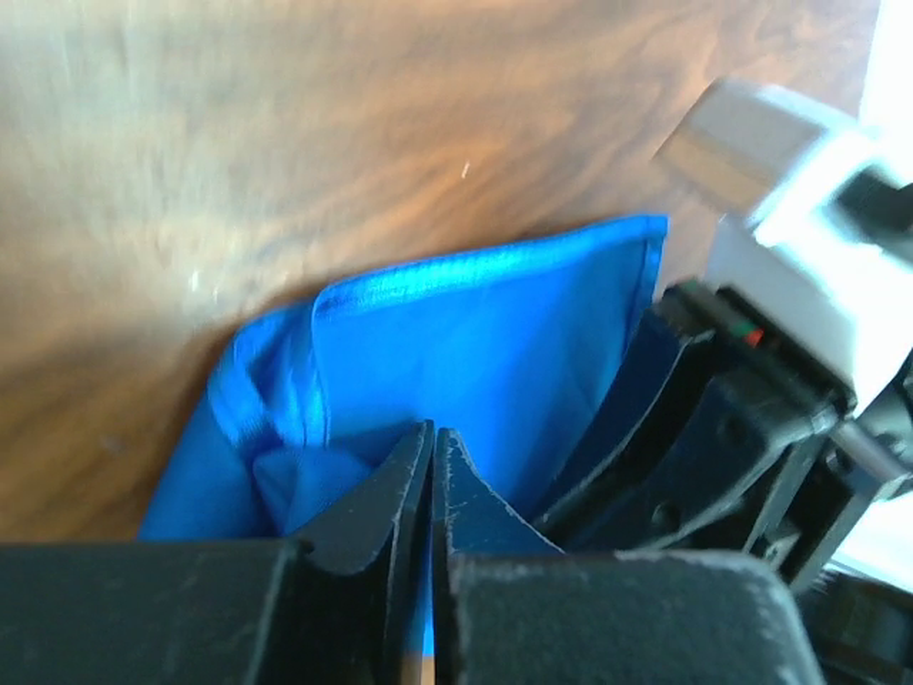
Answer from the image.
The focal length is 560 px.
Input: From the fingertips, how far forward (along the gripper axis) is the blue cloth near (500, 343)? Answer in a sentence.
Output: Along the tool axis, the blue cloth near (500, 343) sits beyond the tool tip by 0.036 m.
